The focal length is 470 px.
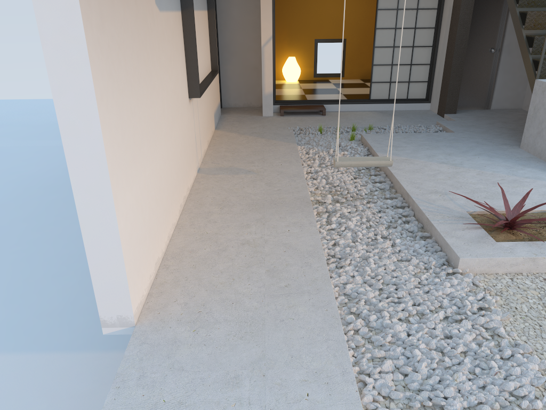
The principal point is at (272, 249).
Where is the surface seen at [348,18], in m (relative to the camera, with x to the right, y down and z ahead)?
(1.54, -4.68, 9.56)

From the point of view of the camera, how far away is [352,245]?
333 centimetres

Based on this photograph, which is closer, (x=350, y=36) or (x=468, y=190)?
(x=468, y=190)

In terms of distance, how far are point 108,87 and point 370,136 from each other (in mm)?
4245

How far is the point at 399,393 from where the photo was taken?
2043 mm

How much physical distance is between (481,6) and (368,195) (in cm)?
443

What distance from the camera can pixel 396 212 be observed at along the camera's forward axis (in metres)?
3.87

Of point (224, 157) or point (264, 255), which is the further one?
point (224, 157)

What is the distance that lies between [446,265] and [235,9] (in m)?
5.98

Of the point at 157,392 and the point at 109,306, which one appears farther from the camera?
the point at 109,306

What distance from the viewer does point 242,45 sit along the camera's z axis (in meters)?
7.59

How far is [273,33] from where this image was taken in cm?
710

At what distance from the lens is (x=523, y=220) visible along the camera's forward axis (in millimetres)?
3342

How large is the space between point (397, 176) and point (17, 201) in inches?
187

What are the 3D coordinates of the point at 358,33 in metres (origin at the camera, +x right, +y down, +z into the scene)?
(1.75, -4.44, 9.68)

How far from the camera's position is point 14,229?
5281 mm

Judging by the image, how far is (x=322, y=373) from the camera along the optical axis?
2.13 meters

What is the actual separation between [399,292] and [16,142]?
337 inches

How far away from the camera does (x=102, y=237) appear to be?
223 centimetres

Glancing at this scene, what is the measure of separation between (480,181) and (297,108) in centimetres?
374

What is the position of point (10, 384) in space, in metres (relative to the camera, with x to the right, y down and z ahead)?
(-1.71, 0.88, 3.08)

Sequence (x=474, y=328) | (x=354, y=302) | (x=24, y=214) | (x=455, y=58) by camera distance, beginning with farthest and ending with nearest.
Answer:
1. (x=455, y=58)
2. (x=24, y=214)
3. (x=354, y=302)
4. (x=474, y=328)

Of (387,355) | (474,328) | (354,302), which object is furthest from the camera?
(354,302)
